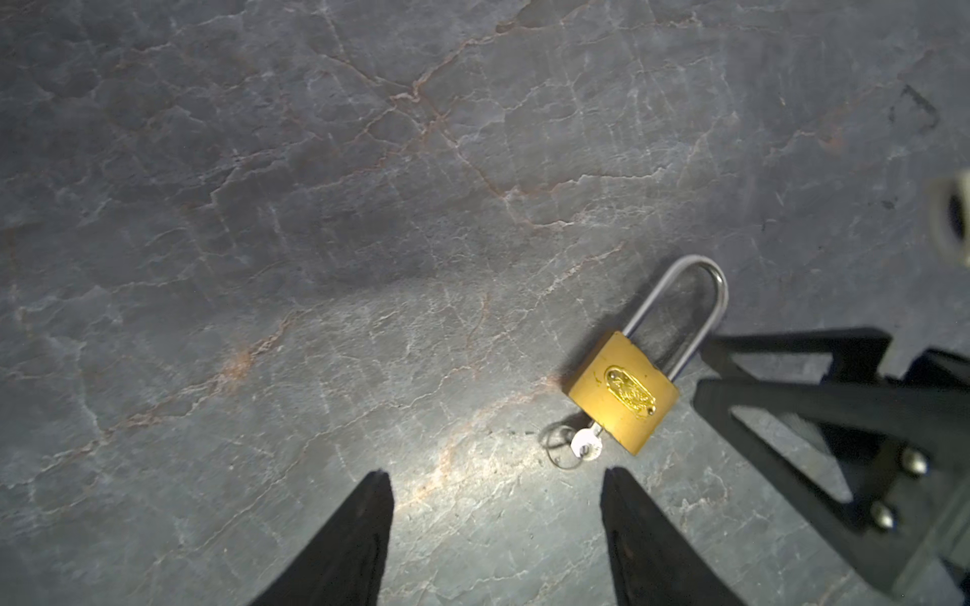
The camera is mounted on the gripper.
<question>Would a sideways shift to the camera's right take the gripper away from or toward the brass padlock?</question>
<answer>Toward.</answer>
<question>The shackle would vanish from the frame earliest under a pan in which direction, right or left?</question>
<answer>Left.</answer>
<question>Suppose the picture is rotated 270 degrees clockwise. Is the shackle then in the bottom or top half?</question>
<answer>Top.</answer>
